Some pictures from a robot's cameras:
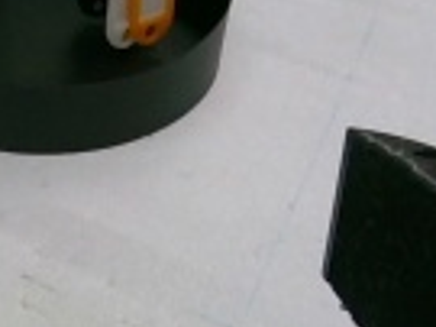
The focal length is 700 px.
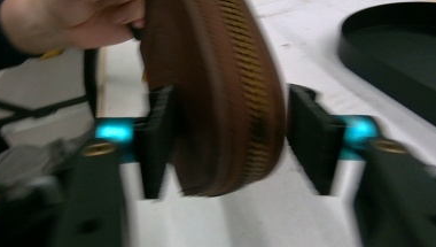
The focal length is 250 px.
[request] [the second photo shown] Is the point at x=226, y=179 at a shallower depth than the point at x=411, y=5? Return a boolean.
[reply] true
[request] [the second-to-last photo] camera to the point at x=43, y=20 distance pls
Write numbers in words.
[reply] thirteen inches
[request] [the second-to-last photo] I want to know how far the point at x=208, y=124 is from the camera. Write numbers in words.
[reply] eleven inches
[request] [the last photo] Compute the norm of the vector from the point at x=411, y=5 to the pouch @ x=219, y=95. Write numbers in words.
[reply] fourteen inches
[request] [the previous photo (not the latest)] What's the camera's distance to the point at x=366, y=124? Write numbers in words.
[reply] twelve inches
